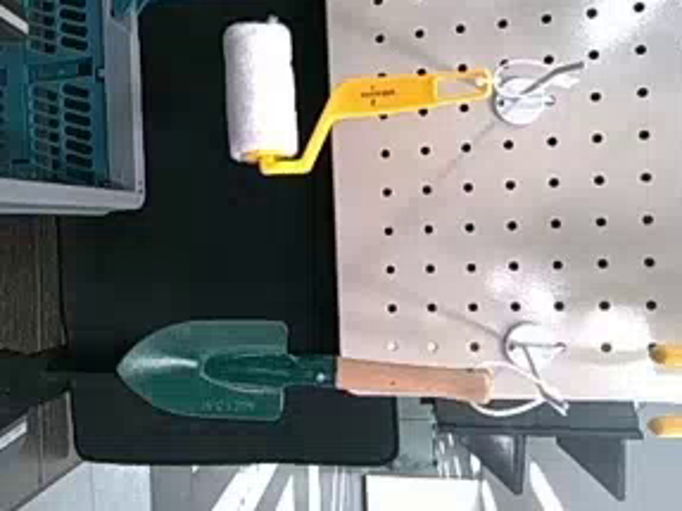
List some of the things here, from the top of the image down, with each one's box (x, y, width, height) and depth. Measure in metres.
yellow paint roller: [223, 19, 269, 157], 0.302 m
white hook: [494, 59, 91, 67], 0.359 m
yellow handled tool: [250, 69, 242, 107], 0.313 m
white hook: [471, 323, 99, 95], 0.360 m

